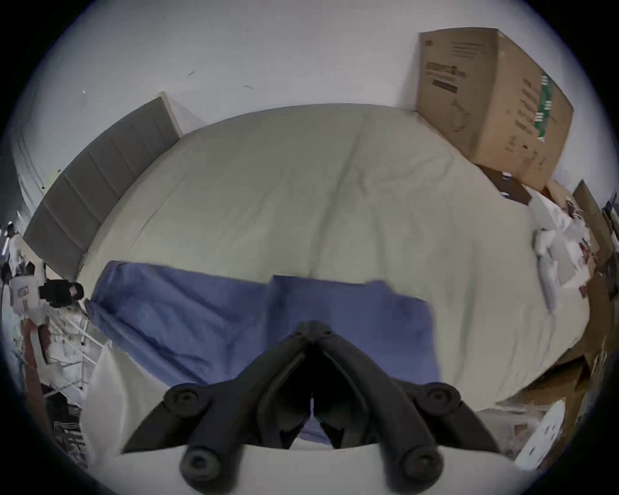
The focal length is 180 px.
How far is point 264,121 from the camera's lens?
670 millimetres

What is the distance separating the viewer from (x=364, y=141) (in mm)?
448

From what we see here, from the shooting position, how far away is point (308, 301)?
0.217m

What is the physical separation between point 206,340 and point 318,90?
110.8 centimetres

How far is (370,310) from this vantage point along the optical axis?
0.663 ft

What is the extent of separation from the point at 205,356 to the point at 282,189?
1.028ft

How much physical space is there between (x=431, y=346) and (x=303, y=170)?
39.0 centimetres

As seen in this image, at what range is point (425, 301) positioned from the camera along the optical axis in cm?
19.9

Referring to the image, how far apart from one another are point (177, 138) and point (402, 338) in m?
1.467

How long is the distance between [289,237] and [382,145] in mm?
387

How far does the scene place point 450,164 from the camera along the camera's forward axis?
0.378 meters

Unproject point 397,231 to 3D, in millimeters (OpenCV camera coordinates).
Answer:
(138, -26, 264)

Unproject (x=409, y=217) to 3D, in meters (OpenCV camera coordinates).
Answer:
(0.171, -0.052, 0.279)

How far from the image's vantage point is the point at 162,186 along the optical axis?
1.537 feet

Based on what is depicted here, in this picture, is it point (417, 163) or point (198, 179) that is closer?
point (417, 163)

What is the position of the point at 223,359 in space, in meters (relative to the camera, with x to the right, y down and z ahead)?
(-0.103, 0.133, 0.177)

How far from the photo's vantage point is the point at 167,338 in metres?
0.189

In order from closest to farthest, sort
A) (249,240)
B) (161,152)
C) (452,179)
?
(249,240) → (452,179) → (161,152)

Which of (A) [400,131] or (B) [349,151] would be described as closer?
(B) [349,151]

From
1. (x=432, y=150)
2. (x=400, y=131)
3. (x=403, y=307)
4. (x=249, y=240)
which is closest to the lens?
(x=403, y=307)

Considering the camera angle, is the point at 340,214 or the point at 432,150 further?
the point at 432,150

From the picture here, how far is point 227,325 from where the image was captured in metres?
0.203

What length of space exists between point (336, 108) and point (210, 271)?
0.867 metres
